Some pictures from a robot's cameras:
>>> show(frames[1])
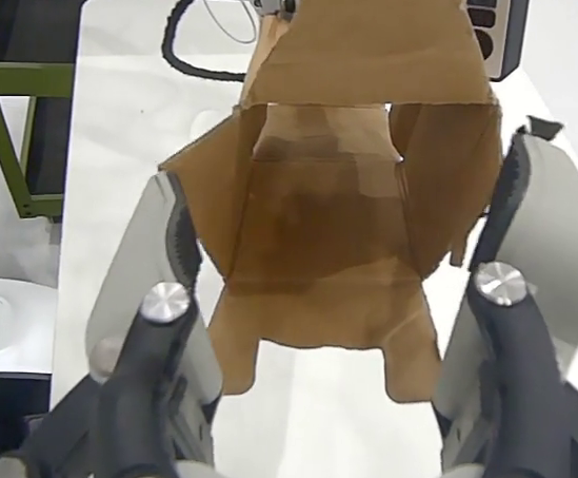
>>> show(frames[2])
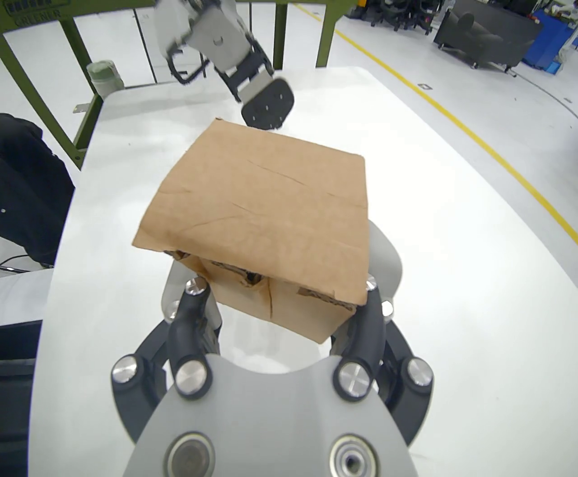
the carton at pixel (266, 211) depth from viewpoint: 8 centimetres
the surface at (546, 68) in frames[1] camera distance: 180 centimetres
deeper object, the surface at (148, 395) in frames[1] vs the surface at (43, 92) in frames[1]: the surface at (43, 92) in frames[1]
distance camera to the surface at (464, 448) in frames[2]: 15 centimetres
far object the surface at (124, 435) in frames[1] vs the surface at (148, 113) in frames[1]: the surface at (148, 113) in frames[1]
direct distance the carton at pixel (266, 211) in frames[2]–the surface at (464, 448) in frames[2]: 26 centimetres
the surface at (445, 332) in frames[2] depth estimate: 20 centimetres
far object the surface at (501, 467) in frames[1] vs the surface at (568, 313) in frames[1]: the surface at (568, 313) in frames[1]
